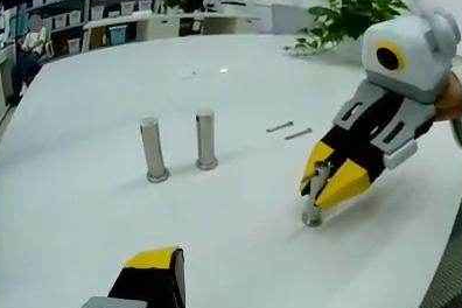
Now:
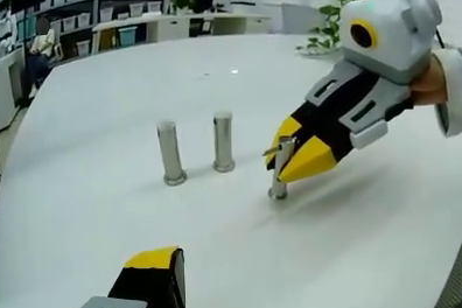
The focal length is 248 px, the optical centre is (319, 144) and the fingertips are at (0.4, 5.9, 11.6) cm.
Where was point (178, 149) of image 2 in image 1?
[161, 146]
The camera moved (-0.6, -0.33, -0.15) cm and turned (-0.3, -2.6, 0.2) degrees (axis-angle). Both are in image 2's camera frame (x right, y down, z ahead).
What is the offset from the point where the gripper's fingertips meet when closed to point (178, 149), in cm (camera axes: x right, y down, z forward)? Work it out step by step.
Match in image 1: (161, 146)
Lens distortion: too large to triangulate
Estimated depth ≈ 22.3 cm
Right of the camera ≈ -14.4 cm
Down from the camera ≈ 0.5 cm
Offset = (right, down, depth) − fingertips = (-14.4, 0.5, 22.3) − (0.4, 5.9, 11.6) = (-14.8, -5.4, 10.7) cm
Between the fingers? no
